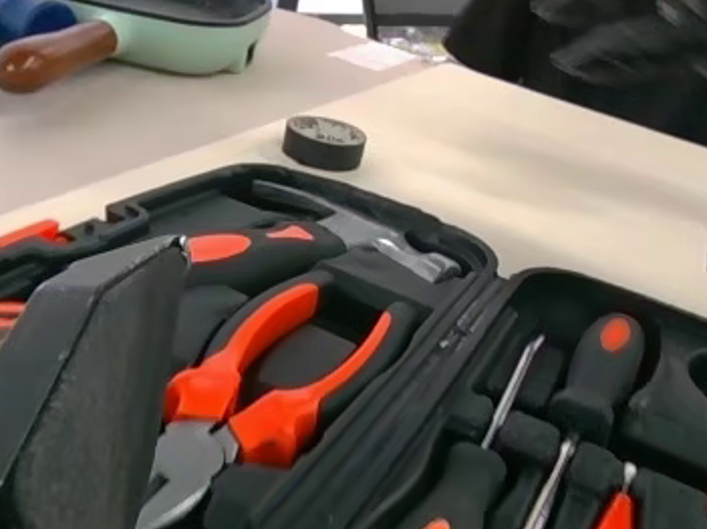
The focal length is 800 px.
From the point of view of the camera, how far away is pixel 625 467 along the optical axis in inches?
9.75

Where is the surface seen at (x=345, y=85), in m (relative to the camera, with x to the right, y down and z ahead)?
(-0.007, -0.153, 0.677)

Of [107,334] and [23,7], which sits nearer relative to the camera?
[107,334]

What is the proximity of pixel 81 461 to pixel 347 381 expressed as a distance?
18.1 centimetres

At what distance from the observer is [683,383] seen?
0.294m

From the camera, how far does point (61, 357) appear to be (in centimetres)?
6.9

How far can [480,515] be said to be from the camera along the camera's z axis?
8.39 inches

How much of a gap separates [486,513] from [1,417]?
0.177 metres

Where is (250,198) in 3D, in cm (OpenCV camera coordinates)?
(-4.8, -3.2, 37.8)

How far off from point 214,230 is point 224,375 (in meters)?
0.105

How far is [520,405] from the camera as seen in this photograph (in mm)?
274

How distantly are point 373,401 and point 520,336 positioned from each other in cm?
10.0

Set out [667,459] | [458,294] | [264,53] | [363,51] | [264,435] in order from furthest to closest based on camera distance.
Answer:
[363,51] → [264,53] → [458,294] → [667,459] → [264,435]

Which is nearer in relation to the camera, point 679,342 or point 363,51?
point 679,342

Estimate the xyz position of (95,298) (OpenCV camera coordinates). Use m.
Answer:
(-0.024, 0.003, 0.076)

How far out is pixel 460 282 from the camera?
0.321 meters

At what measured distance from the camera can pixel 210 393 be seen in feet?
0.751

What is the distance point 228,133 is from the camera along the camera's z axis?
0.509 meters

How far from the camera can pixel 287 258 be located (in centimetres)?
31.1

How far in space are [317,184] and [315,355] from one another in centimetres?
13.8

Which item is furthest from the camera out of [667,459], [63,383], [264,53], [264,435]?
[264,53]

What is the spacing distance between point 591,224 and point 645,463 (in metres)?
0.246

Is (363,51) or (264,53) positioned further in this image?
(363,51)
